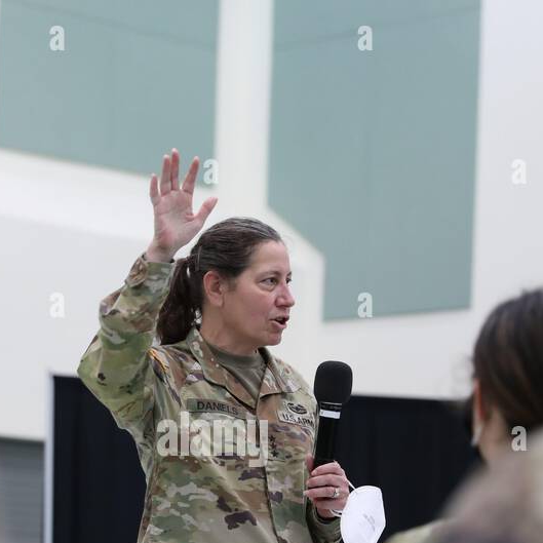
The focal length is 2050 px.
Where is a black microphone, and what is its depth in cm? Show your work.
Location: (331, 404)
Edge pixels: (322, 463), (336, 361)
Size in pixels = √((336 - 322)² + (463 - 361)²) = 103 px
Actual size ≈ 19.1 cm
Depth = focal length · actual size / size in pixels = 2050 · 19.1 / 103 = 380.1 cm
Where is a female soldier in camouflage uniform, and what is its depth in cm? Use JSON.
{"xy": [212, 524], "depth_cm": 354.6}
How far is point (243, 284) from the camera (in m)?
3.720
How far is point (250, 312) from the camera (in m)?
3.718
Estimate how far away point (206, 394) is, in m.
3.662
